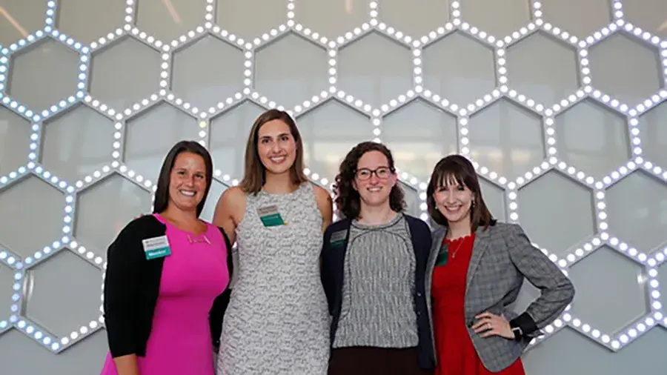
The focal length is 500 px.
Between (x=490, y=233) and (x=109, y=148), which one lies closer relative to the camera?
(x=490, y=233)

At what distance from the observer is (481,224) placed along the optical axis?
1321 mm

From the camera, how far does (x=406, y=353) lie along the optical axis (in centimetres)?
118

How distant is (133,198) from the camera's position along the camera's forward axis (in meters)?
1.62

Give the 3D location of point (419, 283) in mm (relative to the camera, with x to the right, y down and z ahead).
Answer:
(213, 237, 1246)

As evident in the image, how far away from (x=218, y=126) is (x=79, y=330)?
30.1 inches

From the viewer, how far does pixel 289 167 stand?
136 cm

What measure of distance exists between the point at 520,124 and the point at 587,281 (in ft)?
1.75

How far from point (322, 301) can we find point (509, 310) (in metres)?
0.49

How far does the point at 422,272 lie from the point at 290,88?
0.76 metres

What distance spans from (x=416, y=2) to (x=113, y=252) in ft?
4.08

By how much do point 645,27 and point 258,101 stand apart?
1.32 meters

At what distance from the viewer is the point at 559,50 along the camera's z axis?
5.51ft

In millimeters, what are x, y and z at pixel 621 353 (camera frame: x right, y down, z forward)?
(871, 501, 1525)

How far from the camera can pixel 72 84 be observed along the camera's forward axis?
169 centimetres

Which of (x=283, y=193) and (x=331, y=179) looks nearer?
(x=283, y=193)

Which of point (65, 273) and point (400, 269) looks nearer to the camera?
point (400, 269)

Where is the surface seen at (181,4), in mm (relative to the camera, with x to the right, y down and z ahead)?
(-523, -632, 1738)

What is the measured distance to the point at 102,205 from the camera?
1.61 m

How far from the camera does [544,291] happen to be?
49.3 inches

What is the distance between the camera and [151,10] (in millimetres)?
1739
